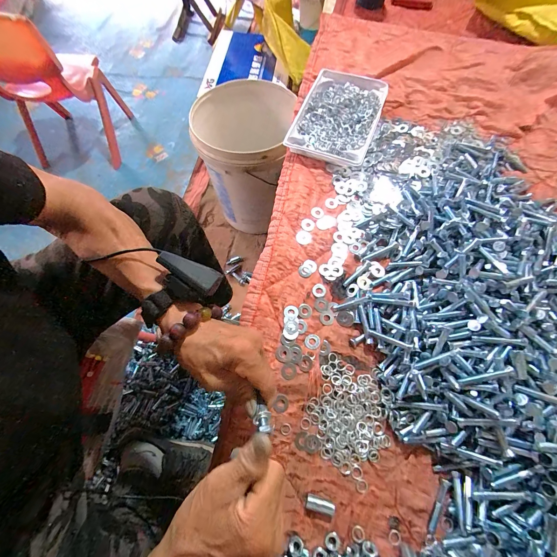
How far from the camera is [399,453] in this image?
34.3 centimetres

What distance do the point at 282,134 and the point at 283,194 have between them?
1.301 ft

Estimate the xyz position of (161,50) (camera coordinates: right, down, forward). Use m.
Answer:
(-0.534, -1.040, 1.248)

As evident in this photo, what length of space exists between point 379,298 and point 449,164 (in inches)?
10.93

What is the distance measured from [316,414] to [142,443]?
1.498ft

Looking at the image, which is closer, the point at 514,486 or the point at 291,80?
the point at 514,486

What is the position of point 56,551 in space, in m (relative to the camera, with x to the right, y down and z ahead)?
(-0.249, 0.306, 0.308)

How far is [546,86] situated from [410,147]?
0.325 meters

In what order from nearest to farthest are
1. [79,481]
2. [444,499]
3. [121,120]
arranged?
[444,499] < [79,481] < [121,120]

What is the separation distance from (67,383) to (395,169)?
0.648m

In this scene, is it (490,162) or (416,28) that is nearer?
(490,162)

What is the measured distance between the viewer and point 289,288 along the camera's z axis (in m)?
0.426

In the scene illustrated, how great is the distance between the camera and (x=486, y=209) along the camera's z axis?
0.411m

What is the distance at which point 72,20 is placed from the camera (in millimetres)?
1218

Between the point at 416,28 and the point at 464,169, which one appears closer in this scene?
the point at 464,169

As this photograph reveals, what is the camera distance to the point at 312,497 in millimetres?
325

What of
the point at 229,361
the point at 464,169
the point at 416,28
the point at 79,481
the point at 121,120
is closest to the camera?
the point at 229,361

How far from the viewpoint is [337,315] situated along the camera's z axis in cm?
41.1

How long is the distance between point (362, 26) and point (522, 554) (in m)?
0.933

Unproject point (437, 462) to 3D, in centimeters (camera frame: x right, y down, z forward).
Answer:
(19.4, 22.5, 33.5)

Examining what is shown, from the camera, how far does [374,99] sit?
0.552 meters

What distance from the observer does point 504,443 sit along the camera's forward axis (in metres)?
0.300

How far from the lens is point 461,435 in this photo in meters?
0.319
